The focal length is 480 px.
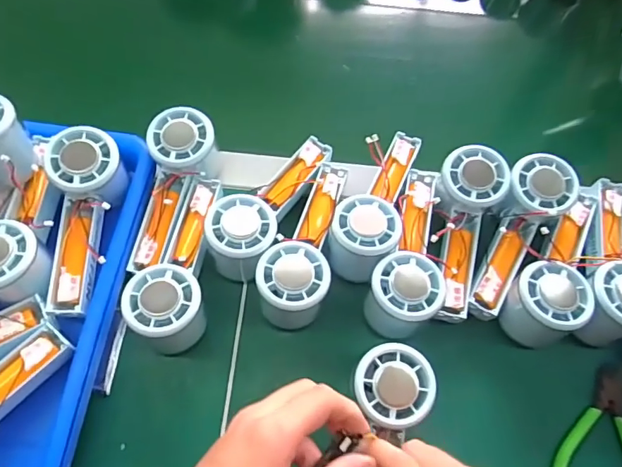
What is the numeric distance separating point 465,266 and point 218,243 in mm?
210

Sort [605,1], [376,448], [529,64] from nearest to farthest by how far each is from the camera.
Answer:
[376,448] < [605,1] < [529,64]

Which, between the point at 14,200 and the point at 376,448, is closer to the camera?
the point at 376,448

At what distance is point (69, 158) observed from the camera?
0.391 m

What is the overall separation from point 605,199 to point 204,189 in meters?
0.370

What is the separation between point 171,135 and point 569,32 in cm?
61.7

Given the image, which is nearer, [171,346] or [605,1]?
[171,346]

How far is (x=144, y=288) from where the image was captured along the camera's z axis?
1.203 feet

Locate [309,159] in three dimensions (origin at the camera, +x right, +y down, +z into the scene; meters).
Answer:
(-0.001, -0.069, 0.453)

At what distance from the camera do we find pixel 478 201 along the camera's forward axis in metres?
0.413

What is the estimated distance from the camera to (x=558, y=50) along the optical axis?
74.6 cm

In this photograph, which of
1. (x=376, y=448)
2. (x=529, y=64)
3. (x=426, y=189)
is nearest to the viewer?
(x=376, y=448)

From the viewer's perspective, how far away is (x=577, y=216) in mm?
447

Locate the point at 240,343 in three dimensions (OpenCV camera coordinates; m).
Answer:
(-0.060, 0.094, 0.412)

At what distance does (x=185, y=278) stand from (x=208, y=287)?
58mm

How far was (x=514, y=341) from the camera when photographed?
0.417m

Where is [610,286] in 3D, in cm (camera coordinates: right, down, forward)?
(23.8, 4.2, 38.3)

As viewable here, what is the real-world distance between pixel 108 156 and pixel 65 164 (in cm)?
3.3

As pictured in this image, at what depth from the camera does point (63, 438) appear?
34.4 centimetres

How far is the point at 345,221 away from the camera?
39.6cm

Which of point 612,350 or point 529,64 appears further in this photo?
point 529,64

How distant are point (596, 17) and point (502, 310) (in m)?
0.486

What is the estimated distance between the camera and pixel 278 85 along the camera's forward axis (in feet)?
3.777
